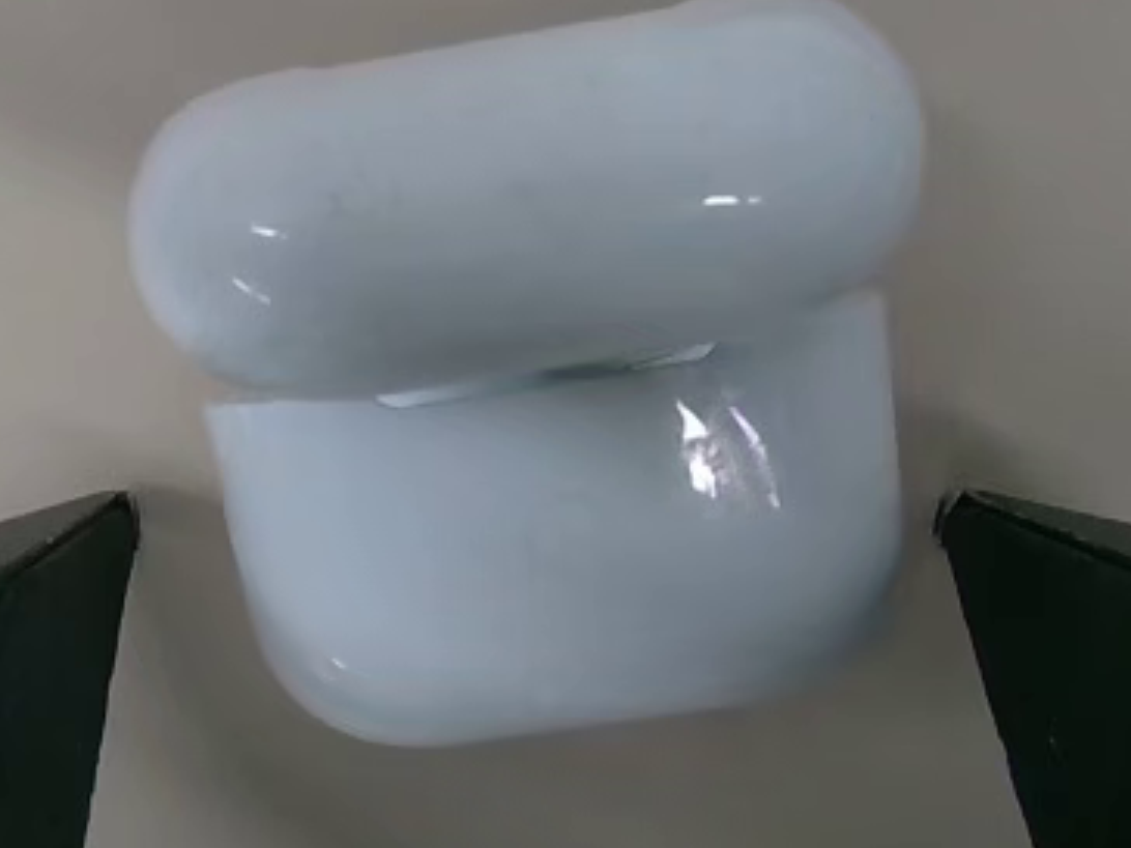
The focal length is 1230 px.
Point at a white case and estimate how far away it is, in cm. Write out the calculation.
Pixel: (551, 392)
Edges: (500, 40), (621, 719)
Size in pixels = √((621 − 500)² + (719 − 40)²) = 690 px
Real size ≈ 4.8 cm
Depth = focal length × real size ÷ size in pixels = 1230 × 4.8 ÷ 690 = 8.6 cm
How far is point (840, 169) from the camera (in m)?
0.070
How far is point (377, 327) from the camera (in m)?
0.073
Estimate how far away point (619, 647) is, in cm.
8.7
